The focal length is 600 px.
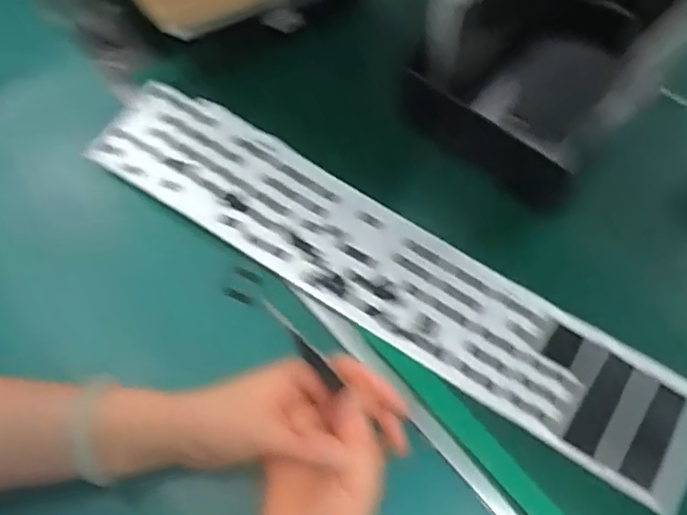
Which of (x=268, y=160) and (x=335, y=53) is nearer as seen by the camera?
(x=268, y=160)

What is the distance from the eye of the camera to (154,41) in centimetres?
54.4

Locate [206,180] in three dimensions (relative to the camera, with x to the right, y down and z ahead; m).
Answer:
(-0.103, -0.058, 0.478)

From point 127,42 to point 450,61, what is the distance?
279 mm

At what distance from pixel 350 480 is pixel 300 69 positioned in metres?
0.392

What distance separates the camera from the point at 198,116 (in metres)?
0.515

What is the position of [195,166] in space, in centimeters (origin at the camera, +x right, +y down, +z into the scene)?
(-11.3, -7.0, 48.7)

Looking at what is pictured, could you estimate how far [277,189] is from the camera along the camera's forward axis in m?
0.482

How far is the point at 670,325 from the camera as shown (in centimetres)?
60.3

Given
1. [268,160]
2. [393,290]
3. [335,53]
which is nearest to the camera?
[393,290]

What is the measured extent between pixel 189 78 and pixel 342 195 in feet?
0.678

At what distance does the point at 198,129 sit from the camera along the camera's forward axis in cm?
50.7

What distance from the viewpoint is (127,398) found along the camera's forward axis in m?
0.366

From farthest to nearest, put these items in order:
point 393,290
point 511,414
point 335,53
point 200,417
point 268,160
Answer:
point 335,53 > point 268,160 > point 393,290 > point 511,414 > point 200,417

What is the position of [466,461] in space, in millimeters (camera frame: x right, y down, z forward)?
(85, 142, 406)

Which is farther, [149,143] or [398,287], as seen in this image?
[149,143]

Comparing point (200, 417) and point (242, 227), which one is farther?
point (242, 227)

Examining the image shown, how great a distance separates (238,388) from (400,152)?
0.407 m

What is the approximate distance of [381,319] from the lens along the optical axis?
42.5 cm

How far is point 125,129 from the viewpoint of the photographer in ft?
1.675

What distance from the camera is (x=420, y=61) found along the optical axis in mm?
502

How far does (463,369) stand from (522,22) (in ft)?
1.023
